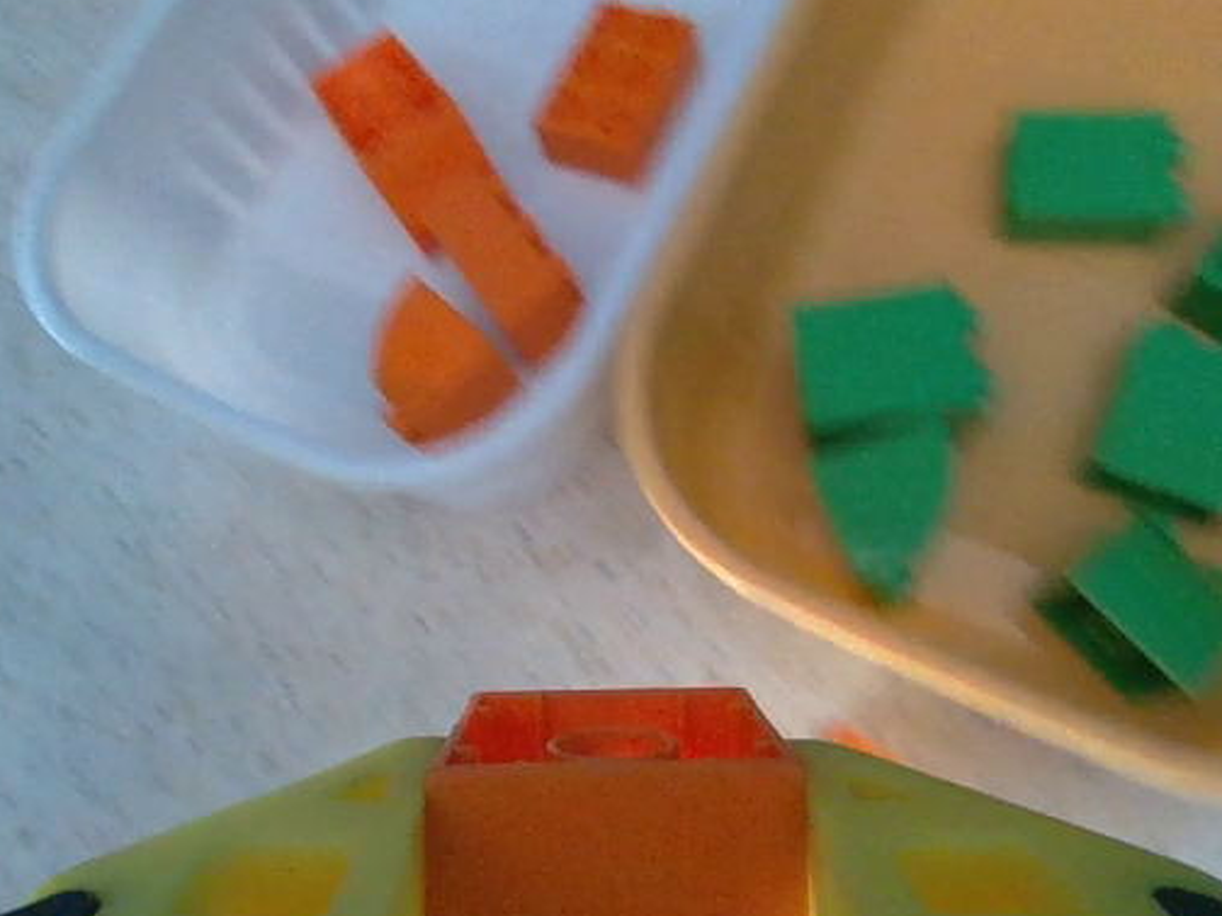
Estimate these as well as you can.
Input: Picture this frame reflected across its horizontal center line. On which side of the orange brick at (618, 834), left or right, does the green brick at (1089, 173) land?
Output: Right
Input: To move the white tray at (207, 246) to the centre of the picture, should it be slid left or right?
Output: Right
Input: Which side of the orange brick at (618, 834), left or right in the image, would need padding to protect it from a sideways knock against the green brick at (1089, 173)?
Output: Right
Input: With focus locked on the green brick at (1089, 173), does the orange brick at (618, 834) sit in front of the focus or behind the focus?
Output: In front of the focus
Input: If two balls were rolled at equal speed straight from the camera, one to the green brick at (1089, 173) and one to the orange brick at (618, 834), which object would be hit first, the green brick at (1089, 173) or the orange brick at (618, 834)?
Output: The orange brick
